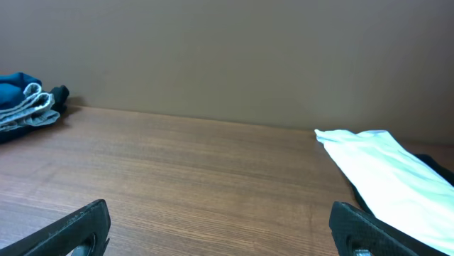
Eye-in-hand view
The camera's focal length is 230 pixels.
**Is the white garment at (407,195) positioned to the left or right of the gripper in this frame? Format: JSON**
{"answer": "right"}

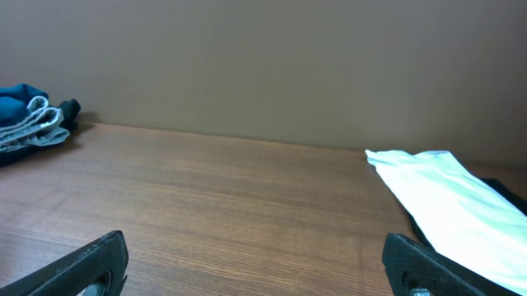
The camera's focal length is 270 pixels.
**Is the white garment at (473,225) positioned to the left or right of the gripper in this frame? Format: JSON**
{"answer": "right"}

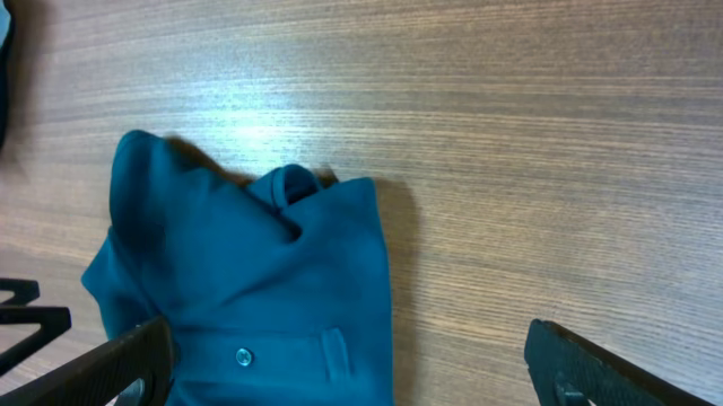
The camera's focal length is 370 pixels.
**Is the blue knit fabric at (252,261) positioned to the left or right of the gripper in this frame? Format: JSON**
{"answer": "left"}

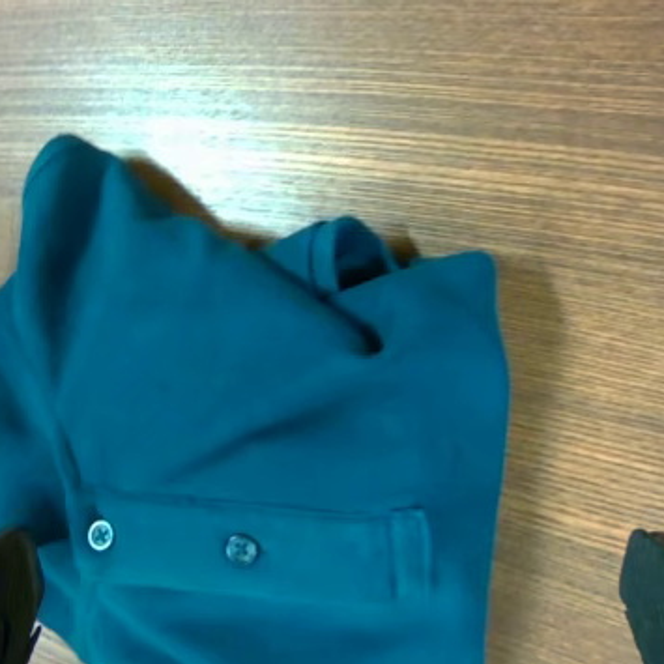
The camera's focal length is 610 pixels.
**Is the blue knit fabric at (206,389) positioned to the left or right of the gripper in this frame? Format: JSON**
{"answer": "left"}

